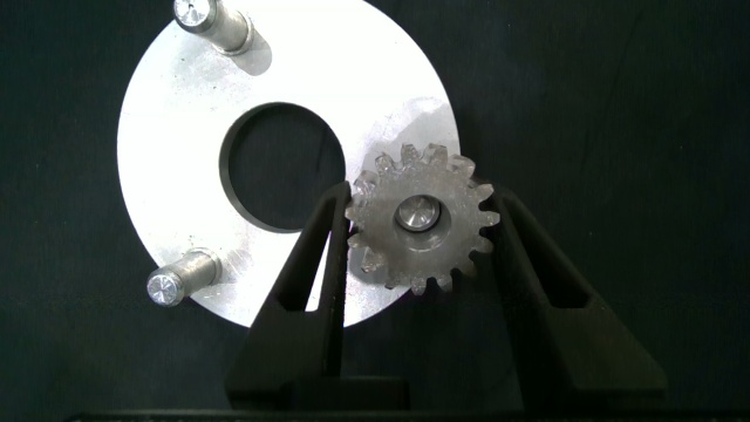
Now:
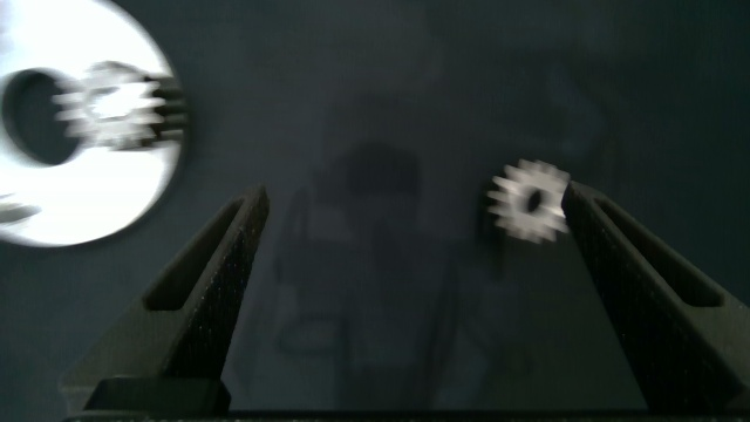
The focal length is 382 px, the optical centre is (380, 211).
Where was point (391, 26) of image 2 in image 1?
out of view
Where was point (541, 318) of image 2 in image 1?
out of view
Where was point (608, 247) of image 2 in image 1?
on the gripper
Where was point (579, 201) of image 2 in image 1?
on the gripper
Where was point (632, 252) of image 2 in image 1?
on the gripper
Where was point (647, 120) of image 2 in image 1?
out of view
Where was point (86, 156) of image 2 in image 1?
hidden
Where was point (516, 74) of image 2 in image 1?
out of view
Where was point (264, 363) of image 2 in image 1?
out of view
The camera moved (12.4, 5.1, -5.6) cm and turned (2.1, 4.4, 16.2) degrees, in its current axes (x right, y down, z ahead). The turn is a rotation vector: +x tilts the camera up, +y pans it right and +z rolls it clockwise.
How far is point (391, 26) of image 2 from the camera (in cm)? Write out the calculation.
Same point in image 1: out of view, so can't triangulate
Depth ≈ 20.7 cm
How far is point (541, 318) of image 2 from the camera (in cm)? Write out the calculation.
Same point in image 1: out of view, so can't triangulate
Depth ≈ 23.2 cm
